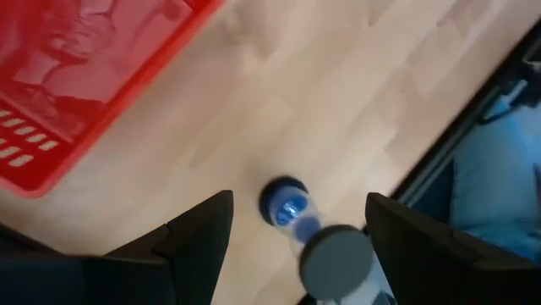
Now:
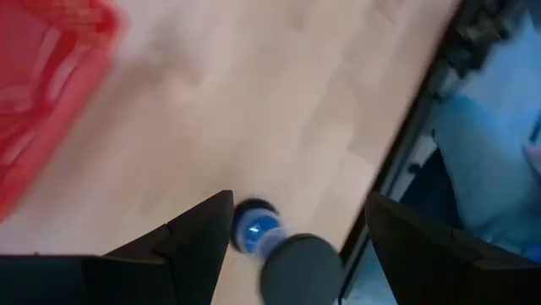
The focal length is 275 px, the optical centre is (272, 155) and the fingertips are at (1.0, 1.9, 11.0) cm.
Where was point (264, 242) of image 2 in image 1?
[298, 222]
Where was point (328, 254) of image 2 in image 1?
[362, 246]
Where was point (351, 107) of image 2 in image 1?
[400, 109]
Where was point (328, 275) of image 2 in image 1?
[358, 264]
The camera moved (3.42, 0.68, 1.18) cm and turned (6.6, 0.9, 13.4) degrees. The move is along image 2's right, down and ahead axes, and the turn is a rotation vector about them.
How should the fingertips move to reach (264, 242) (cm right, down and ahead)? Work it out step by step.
Match in image 1: (298, 222)
Lens distortion: small
With the camera's turn undone = (298, 222) rotated by (-6.6, -0.9, -13.4) degrees = (314, 248)
Parallax in x = 314 - 264 = 50 px
Pixels from centre = 314 - 272 = 42 px
Depth = (focal length × move right - pixels from centre × move ahead) / parallax = (275 × 3.42 - 42 × 1.18) / 50 = (940.5 - 49.56) / 50 = 890.94 / 50 = 17.8 cm
Right of the camera = (x - centre x) × depth / focal length = (264 - 272) × 17.8 / 275 = -0.5 cm
Down from the camera = (y - centre y) × depth / focal length = (242 - 155) × 17.8 / 275 = 5.6 cm
From the fingertips = (right, down, depth) - fingertips = (-0.5, 5.6, 17.8) - (1.0, 1.9, 11.0) = (-1.5, 3.7, 6.8) cm
Would closing now pinch that exact spot? no
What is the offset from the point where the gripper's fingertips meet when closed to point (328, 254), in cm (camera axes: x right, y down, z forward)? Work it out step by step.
Match in image 1: (362, 246)
Lens distortion: small
With the camera's turn undone = (362, 246) rotated by (-6.6, -0.9, -13.4) degrees = (384, 258)
Parallax in x = 384 - 328 = 56 px
Pixels from centre = 384 - 272 = 112 px
Depth = (focal length × move right - pixels from centre × move ahead) / parallax = (275 × 3.42 - 112 × 1.18) / 56 = (940.5 - 132.16) / 56 = 808.34 / 56 = 14.4 cm
Right of the camera = (x - centre x) × depth / focal length = (328 - 272) × 14.4 / 275 = 2.9 cm
Down from the camera = (y - centre y) × depth / focal length = (254 - 155) × 14.4 / 275 = 5.2 cm
From the fingertips = (right, down, depth) - fingertips = (2.9, 5.2, 14.4) - (1.0, 1.9, 11.0) = (1.9, 3.3, 3.4) cm
Would closing now pinch that exact spot? no
